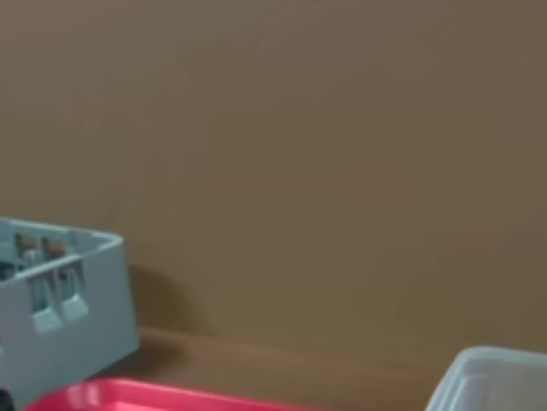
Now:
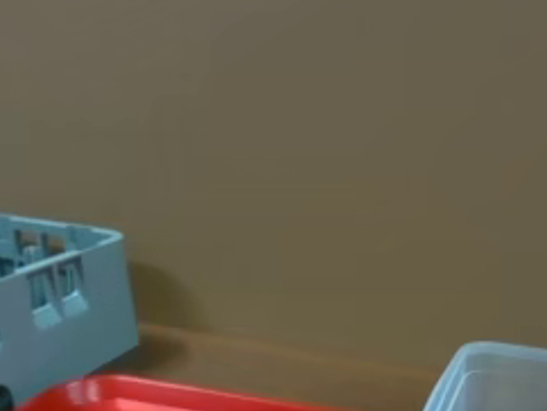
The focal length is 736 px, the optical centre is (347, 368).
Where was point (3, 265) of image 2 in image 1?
[3, 269]
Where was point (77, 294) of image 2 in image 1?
[78, 298]
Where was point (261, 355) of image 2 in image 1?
[261, 359]
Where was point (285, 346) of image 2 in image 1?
[285, 350]
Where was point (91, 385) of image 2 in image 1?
[91, 389]
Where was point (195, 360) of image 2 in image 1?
[194, 364]
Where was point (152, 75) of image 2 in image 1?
[153, 80]
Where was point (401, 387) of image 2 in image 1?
[401, 391]
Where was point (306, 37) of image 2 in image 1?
[306, 42]
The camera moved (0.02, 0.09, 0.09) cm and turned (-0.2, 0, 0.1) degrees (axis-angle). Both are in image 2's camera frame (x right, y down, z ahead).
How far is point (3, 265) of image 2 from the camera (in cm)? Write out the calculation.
In image 1: (3, 269)
Lens distortion: small
Corrected for the turn = (3, 269) rotated by (0.2, 0, -0.1) degrees = (3, 267)
Parallax in y = 267 - 265 = 2 px, too small to triangulate
Depth ≈ 70.2 cm
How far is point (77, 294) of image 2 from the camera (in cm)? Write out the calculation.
In image 1: (78, 298)
Lens distortion: small
Corrected for the turn = (78, 298) rotated by (0.2, 0, -0.1) degrees = (78, 296)
Parallax in y = 296 - 294 = 2 px, too small to triangulate
Depth ≈ 59.1 cm
